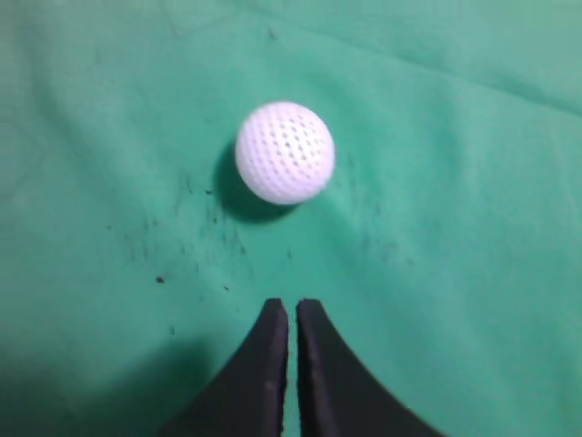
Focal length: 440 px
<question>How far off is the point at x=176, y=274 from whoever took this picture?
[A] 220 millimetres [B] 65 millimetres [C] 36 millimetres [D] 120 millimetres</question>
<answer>[A] 220 millimetres</answer>
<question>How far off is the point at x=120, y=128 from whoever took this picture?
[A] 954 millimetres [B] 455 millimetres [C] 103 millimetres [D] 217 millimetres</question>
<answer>[D] 217 millimetres</answer>
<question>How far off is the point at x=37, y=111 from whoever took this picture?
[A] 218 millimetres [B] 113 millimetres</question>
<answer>[A] 218 millimetres</answer>
